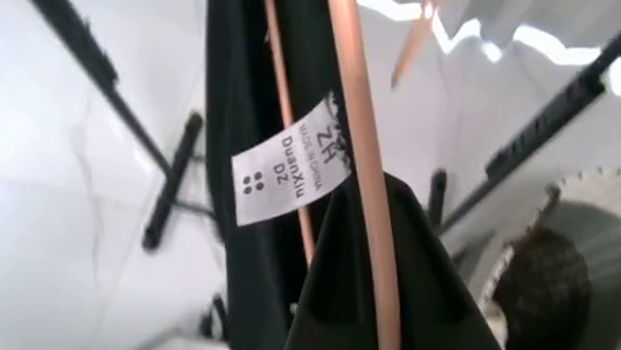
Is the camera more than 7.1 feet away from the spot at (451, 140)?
no
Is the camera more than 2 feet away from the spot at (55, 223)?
yes
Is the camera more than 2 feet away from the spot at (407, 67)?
yes
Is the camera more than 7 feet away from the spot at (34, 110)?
no
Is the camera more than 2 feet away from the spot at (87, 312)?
yes
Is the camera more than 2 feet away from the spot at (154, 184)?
yes
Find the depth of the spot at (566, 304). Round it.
3 feet
